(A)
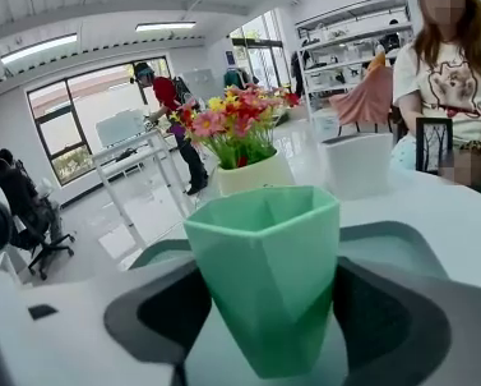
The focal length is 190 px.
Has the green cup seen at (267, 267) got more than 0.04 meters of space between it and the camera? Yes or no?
Yes
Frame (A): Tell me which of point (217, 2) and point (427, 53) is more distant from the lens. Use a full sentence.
Comparing point (217, 2) with point (427, 53), the object at greater depth is point (217, 2).
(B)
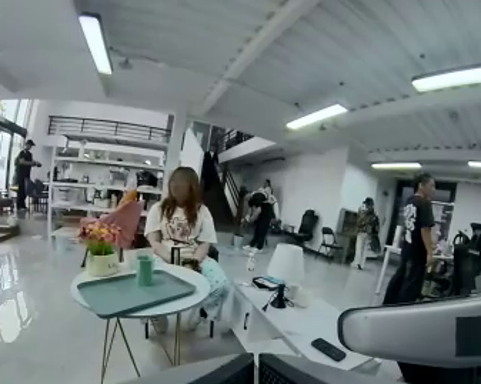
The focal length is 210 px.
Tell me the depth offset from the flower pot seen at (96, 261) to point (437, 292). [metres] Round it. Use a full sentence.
Compared with the flower pot seen at (96, 261), point (437, 292) is farther from the lens by 1.8 meters.
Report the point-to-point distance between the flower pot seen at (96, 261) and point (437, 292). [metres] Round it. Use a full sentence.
Measured point to point, the flower pot seen at (96, 261) and point (437, 292) are 4.4 meters apart.
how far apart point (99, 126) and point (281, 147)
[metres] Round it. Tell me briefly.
As the crow flies, point (99, 126) to point (281, 147) is 4.3 meters.
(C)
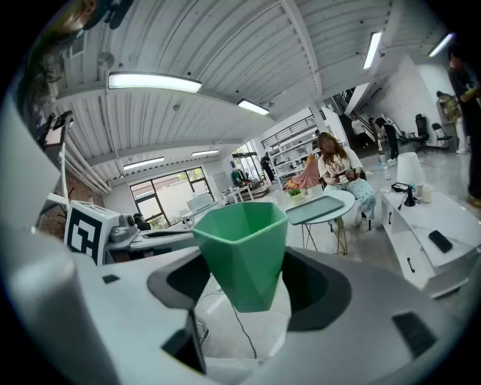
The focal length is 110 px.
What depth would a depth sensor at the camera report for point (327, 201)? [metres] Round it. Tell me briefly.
Point (327, 201) is at a depth of 0.6 meters.
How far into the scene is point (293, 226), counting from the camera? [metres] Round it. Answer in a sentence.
The distance from the camera to point (293, 226) comes out to 1.8 meters.
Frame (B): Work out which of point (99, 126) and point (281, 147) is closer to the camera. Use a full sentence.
Of point (281, 147) and point (99, 126), the one nearer the lens is point (99, 126).
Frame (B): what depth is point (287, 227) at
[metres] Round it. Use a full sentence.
The estimated depth of point (287, 227) from the camera is 5.6 meters.
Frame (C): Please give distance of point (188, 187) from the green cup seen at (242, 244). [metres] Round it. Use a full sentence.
From point (188, 187) to the green cup seen at (242, 244) it is 5.5 meters.
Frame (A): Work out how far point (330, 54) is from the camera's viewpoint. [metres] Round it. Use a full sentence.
Relative to the camera, point (330, 54) sits at a depth of 2.6 meters.
